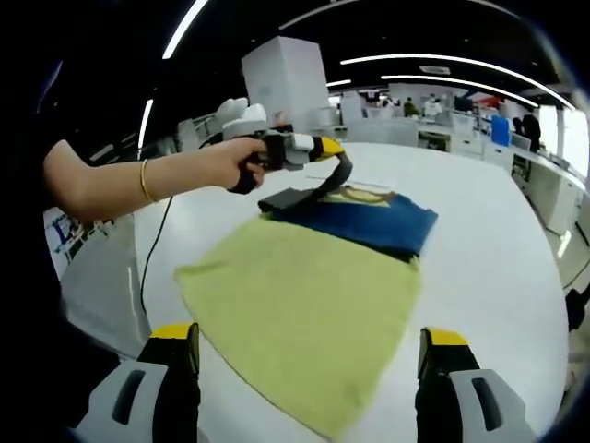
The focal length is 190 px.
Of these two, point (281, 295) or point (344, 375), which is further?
point (281, 295)

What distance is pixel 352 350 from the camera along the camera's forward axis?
166 millimetres

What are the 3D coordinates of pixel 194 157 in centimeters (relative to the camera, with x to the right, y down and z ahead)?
(-12.5, -9.1, 18.3)

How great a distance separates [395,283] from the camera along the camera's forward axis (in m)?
0.222

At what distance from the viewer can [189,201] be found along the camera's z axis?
703 millimetres

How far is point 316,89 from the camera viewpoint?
267.2 cm

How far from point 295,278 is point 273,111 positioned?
3270mm

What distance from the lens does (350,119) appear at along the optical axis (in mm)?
2175

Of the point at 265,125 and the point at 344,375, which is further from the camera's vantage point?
the point at 265,125

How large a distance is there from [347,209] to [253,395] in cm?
34.7

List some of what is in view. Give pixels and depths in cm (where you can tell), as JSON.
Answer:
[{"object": "white table", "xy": [498, 211]}, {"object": "dark navy garment", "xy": [368, 221], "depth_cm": 33.3}, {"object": "black cable", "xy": [148, 257]}, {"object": "yellow-green template cloth", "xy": [304, 305], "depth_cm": 22.4}]

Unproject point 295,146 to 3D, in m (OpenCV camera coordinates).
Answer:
(-0.012, -0.117, 0.230)

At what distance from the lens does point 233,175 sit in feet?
0.718

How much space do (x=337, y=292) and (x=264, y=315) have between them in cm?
9.5

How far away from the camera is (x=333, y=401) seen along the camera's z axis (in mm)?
126

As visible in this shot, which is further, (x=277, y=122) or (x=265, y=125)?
(x=277, y=122)

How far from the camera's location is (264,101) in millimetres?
2678

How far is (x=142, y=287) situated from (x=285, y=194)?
426mm
